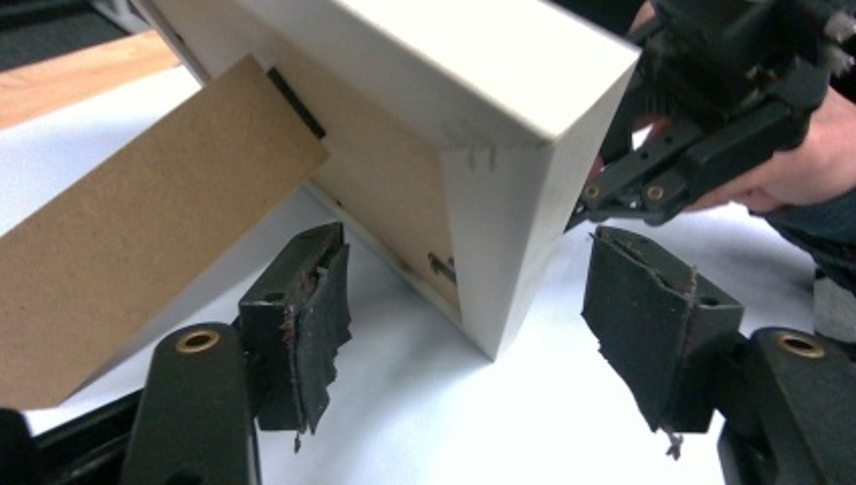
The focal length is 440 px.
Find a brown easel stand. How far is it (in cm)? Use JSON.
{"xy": [142, 273], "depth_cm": 16.1}
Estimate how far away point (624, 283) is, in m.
0.088
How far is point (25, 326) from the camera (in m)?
0.161
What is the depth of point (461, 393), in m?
0.222
